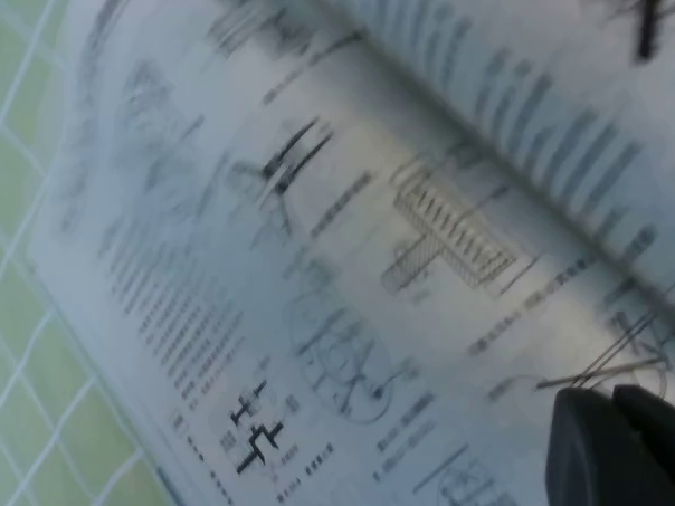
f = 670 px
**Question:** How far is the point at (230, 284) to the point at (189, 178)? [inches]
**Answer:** 1.7

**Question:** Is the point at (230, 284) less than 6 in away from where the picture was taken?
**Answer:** No

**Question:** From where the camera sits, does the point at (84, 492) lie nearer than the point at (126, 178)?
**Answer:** No

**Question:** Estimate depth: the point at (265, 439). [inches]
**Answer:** 9.1

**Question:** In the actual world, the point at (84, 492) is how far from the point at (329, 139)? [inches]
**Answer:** 8.7

